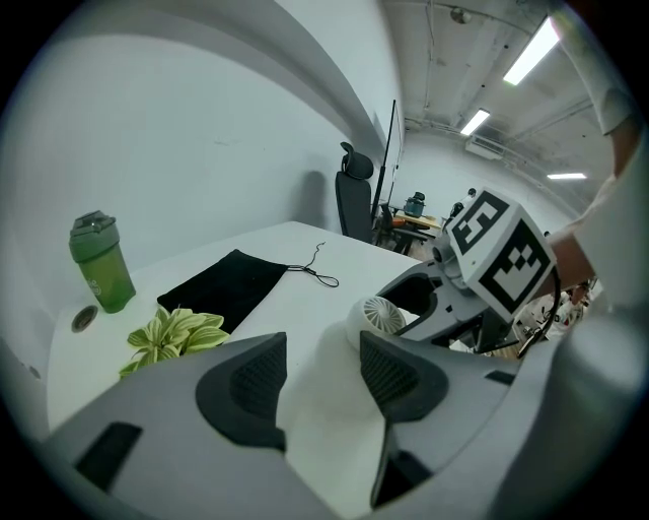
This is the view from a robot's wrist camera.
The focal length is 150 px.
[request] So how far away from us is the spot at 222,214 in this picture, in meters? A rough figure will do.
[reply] It's roughly 0.44 meters from the lens.
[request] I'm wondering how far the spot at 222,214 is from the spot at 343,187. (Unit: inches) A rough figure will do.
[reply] Approximately 20 inches.
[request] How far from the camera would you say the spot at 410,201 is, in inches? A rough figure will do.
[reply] The camera is 72 inches from the spot at 410,201.
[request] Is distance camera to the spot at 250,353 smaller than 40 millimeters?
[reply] No.
